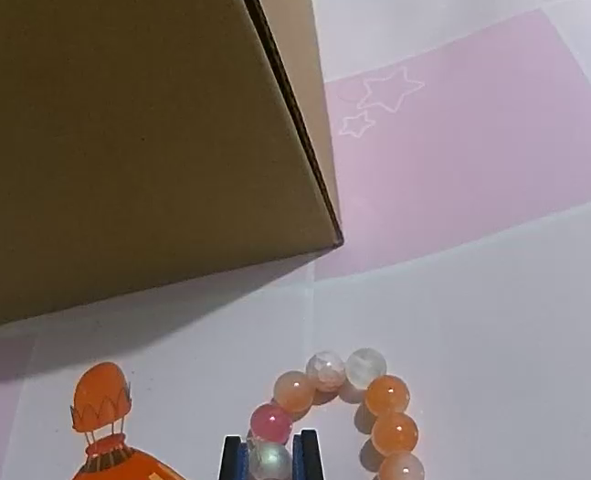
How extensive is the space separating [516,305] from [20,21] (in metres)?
0.10

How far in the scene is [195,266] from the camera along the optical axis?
0.13m

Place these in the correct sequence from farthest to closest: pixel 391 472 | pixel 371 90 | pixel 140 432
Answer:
pixel 371 90, pixel 140 432, pixel 391 472

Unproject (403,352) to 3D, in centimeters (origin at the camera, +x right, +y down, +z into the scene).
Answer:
(2.1, 2.2, 10.6)

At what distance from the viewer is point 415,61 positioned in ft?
0.53

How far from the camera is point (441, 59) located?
0.518ft

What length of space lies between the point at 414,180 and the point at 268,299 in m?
0.04

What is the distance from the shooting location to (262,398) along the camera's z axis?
0.11 m

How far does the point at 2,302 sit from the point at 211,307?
6.2cm

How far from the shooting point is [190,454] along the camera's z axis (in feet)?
0.35

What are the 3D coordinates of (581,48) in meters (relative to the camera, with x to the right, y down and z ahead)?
(0.079, -0.056, 0.136)

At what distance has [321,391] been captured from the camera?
0.11 metres

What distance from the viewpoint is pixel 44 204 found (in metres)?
0.11

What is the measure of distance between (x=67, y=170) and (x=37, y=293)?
0.159ft

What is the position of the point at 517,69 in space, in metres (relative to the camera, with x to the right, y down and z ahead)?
(0.060, -0.048, 0.141)

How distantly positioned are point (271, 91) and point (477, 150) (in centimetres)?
5.8

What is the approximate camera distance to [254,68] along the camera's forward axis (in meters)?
0.09

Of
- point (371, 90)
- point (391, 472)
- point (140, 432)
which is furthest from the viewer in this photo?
point (371, 90)

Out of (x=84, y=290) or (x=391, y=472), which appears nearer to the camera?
(x=391, y=472)

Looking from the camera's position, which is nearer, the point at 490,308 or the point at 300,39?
the point at 490,308

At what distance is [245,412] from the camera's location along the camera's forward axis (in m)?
0.11

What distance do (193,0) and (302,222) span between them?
0.186ft

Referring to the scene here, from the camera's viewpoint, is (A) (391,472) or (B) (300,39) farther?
(B) (300,39)
